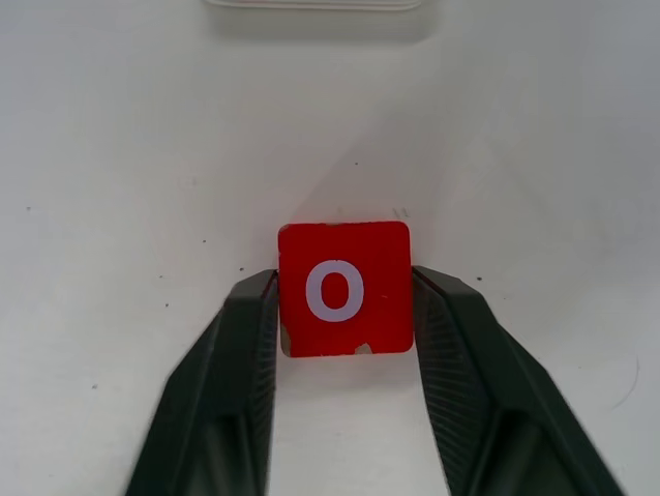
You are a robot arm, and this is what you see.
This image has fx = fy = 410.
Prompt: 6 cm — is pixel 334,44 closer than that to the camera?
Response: nope

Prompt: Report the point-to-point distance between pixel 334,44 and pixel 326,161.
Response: 3.1 cm

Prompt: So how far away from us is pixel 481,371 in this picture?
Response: 6.3 cm

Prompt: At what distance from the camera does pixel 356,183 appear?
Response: 10.9 cm

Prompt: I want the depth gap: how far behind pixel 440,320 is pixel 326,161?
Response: 3.1 cm

